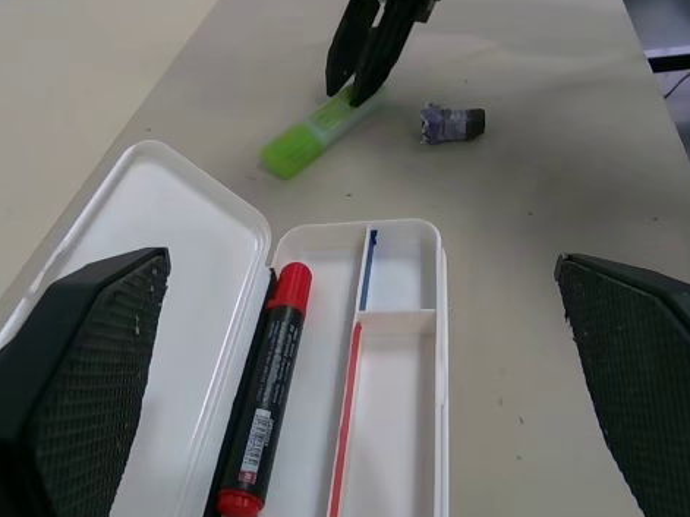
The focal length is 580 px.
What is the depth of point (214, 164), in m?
0.405
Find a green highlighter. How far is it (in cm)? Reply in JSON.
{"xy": [292, 153], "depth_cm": 37.9}
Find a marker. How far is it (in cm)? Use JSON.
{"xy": [246, 476], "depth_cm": 21.2}
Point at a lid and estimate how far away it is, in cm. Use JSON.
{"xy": [156, 201], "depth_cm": 27.1}
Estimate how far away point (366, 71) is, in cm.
38.8
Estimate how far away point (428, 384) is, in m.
0.244
